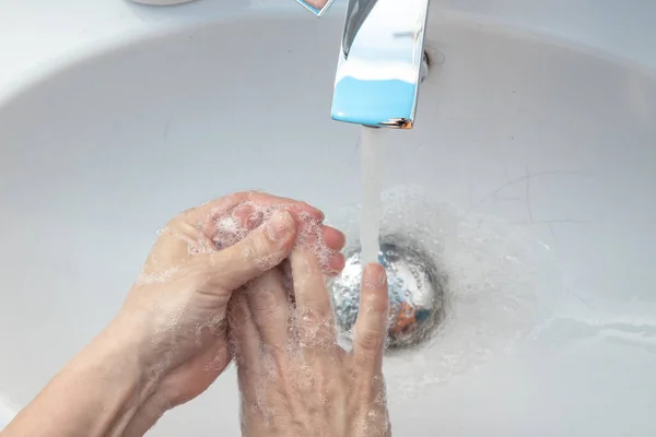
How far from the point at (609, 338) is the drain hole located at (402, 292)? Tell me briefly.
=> I'd say 4.7 in.
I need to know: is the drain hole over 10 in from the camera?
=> Yep.
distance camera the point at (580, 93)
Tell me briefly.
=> 19.2 in or so.
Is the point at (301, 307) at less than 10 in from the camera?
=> Nope.
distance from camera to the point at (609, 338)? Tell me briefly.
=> 20.1 in or so.
